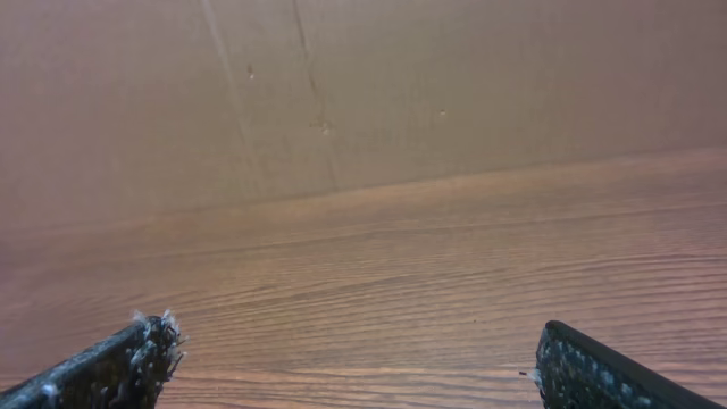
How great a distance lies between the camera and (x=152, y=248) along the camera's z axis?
1.979 ft

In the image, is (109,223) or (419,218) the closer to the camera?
(419,218)

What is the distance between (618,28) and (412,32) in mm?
276

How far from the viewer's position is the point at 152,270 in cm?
53.5

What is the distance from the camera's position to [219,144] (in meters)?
0.656

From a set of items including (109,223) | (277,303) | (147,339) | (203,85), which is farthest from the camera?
(109,223)

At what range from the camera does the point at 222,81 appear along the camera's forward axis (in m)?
0.606

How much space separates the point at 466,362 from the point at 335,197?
15.53 inches

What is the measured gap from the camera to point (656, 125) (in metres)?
0.540

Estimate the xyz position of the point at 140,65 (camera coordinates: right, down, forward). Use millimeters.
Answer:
(-369, -232, 613)

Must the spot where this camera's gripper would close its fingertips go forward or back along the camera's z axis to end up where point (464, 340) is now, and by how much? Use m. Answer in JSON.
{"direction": "forward", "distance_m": 0.219}

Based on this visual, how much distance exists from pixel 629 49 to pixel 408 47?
0.304 meters

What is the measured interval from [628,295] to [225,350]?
374 mm

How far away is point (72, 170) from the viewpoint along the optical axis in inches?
28.65

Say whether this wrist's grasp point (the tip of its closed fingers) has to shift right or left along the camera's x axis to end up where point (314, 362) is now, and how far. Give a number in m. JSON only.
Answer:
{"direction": "left", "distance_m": 0.040}

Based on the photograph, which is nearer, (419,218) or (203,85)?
(419,218)

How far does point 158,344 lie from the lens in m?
0.090

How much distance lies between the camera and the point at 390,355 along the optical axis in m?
0.316

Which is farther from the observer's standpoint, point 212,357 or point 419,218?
point 419,218

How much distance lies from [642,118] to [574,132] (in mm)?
93

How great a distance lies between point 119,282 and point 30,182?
43.9 centimetres

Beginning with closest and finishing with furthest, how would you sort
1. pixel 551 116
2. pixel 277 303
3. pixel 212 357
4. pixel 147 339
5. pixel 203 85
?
pixel 147 339 → pixel 212 357 → pixel 277 303 → pixel 551 116 → pixel 203 85

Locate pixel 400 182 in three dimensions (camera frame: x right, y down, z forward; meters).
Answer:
(0.070, -0.036, 0.639)

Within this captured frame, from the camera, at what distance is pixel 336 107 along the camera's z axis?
0.597m

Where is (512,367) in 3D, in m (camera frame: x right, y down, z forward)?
(0.117, 0.126, 0.281)

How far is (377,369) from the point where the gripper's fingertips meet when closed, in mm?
235

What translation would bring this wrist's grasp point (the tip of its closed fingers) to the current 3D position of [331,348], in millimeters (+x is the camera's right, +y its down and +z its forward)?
(-26, 97, 241)
